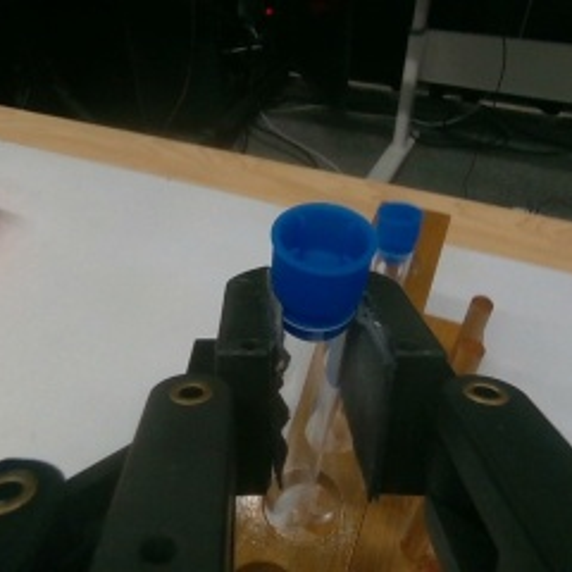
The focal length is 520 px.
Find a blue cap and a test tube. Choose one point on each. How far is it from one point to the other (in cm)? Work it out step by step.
Blue cap: at (399, 215), depth ≈ 18.5 cm
Test tube: at (322, 234), depth ≈ 7.3 cm
Difference across the image ≈ 4.5 cm
Depth difference = 18.5 - 7.3 = 11.2 cm
Total distance = √(difference across the image² + depth difference²) = √(4.5² + 11.2²) = 12.1 cm
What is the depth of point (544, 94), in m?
1.464
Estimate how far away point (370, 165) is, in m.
1.693
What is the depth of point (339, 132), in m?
1.882
